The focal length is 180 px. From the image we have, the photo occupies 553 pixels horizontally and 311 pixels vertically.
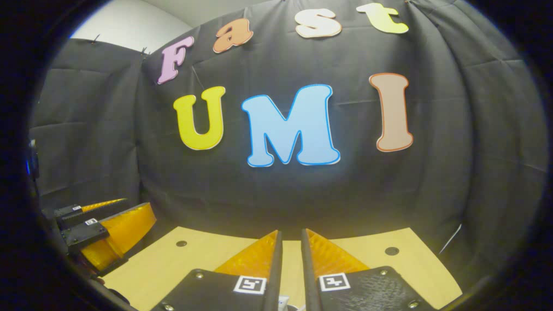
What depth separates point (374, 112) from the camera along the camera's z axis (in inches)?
19.41

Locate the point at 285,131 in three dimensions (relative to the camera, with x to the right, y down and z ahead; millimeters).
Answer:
(29, -90, 580)

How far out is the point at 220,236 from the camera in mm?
718

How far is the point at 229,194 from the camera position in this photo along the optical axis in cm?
69.4

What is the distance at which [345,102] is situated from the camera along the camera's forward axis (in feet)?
1.695

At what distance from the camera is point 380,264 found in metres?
0.381

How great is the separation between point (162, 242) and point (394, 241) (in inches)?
39.89

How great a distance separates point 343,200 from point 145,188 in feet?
3.444

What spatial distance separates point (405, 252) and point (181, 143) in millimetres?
1016

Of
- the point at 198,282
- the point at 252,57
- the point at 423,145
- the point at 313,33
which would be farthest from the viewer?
the point at 252,57

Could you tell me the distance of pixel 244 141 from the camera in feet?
2.121

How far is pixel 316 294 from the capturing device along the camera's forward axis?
0.056m

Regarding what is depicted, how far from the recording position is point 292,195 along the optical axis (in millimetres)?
609

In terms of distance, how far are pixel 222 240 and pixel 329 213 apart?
1.561 ft

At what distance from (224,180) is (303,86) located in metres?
0.492

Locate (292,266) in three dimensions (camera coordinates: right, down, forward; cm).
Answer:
(4.9, 39.9, 47.2)

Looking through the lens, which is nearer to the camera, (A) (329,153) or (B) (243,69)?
(A) (329,153)

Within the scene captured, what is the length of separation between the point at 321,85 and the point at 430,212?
673 mm

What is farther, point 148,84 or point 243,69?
point 148,84

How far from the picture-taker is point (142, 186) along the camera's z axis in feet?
2.786

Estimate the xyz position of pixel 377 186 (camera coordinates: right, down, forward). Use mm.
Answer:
(338, 111, 530)

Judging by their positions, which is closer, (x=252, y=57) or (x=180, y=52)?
(x=252, y=57)

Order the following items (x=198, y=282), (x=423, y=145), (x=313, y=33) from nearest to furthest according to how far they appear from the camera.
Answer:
(x=198, y=282), (x=423, y=145), (x=313, y=33)
